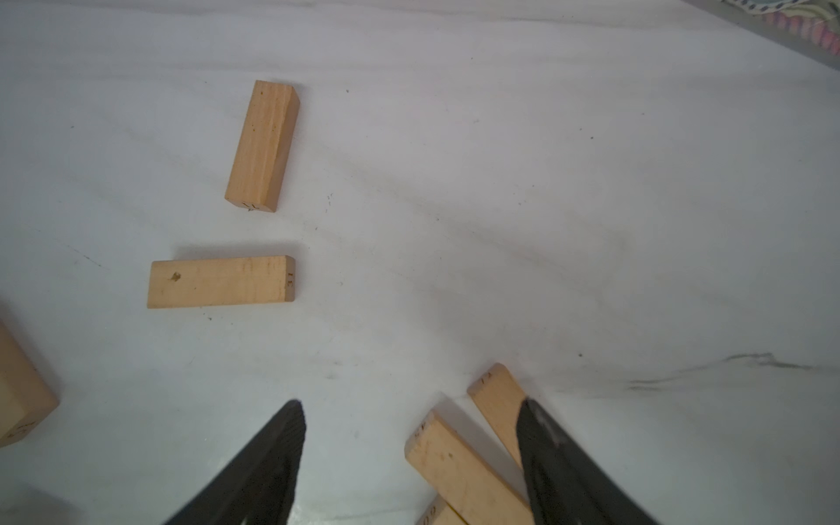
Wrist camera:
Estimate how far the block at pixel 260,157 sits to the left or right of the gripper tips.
Left by 87 mm
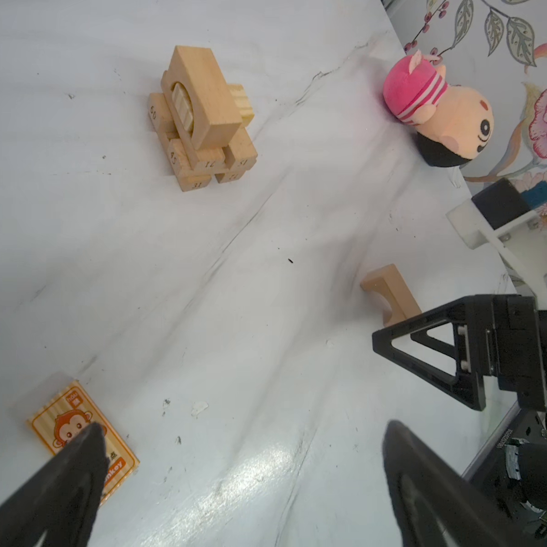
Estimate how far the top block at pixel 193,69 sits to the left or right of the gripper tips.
Left by 33 mm
